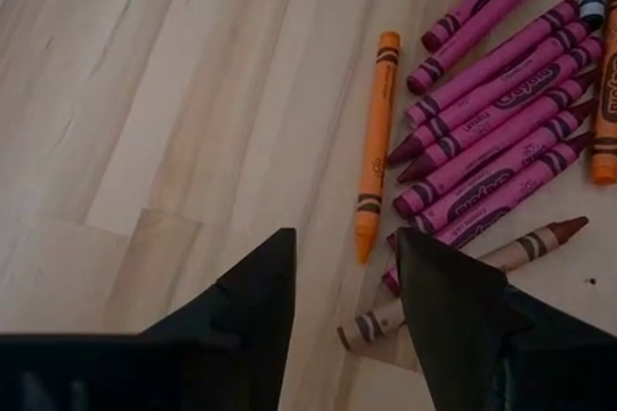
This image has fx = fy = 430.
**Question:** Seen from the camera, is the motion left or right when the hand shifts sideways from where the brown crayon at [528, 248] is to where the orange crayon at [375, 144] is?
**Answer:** Left.

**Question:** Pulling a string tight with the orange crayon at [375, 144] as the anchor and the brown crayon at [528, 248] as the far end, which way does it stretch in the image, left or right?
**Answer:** Right.

